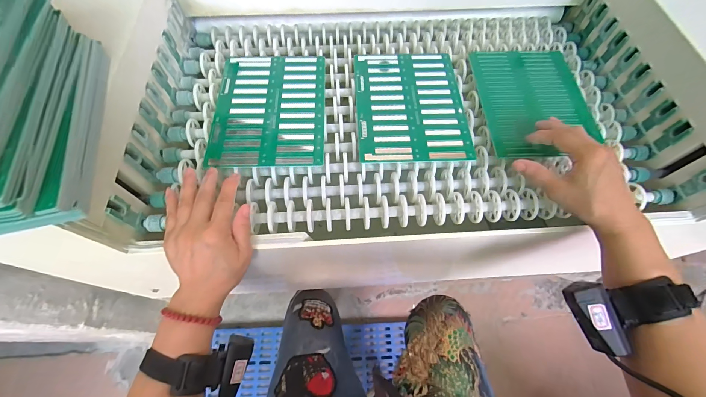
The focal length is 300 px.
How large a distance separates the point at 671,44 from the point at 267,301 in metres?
1.344

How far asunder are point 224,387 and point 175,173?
0.271 metres

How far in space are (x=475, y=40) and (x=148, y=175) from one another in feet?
1.830

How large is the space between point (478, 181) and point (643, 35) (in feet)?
1.077

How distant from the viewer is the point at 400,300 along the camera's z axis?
124.1 cm

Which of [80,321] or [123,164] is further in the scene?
[80,321]

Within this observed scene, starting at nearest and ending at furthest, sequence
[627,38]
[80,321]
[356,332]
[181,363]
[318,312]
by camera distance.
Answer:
[181,363], [627,38], [318,312], [80,321], [356,332]

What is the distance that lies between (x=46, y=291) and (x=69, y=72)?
25.96 inches

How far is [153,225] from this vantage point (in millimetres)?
376

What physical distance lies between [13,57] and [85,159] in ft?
0.288

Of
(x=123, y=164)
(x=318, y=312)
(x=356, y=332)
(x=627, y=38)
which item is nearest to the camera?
(x=123, y=164)

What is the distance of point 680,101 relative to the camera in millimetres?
401

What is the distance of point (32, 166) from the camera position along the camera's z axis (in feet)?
0.769

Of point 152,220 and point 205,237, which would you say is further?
point 152,220

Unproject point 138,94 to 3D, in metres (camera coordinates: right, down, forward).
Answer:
(-0.274, -0.132, 0.385)

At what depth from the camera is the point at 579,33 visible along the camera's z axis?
1.810 ft

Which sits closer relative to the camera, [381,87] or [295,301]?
[381,87]

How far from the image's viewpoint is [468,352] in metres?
0.561

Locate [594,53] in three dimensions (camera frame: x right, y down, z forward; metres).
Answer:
(0.419, -0.251, 0.526)

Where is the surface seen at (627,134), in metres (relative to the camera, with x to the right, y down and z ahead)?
(0.411, -0.095, 0.452)

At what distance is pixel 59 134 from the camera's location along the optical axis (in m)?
0.265

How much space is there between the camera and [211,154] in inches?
15.80

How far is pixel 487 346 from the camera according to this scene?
1223 millimetres
